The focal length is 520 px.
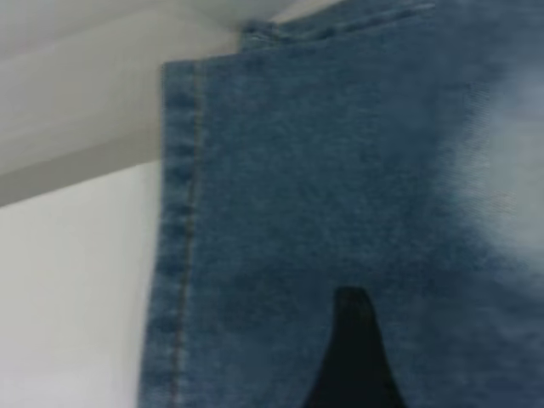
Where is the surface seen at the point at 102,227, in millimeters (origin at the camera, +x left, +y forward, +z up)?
(88, 263, -9)

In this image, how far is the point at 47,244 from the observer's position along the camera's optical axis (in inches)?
10.35

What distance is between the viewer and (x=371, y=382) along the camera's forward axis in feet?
0.281

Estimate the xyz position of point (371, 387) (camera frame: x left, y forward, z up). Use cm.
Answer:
(-1.5, 8.4, -2.9)

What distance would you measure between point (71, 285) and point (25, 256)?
0.096ft

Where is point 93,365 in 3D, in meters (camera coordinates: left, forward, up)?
(0.085, 0.244, -0.072)

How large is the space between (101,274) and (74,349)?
0.036m

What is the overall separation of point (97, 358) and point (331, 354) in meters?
0.180

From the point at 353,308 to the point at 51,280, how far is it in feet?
0.629

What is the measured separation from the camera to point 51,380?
243 mm

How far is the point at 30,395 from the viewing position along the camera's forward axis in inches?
9.53

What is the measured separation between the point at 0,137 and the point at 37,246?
0.216 ft

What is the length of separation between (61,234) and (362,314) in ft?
0.650

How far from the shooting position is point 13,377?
245 mm

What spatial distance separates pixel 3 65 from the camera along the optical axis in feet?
0.865

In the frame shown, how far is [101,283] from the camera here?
0.255m

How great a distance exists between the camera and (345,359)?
0.093 meters

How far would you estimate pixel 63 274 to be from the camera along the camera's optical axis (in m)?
0.258
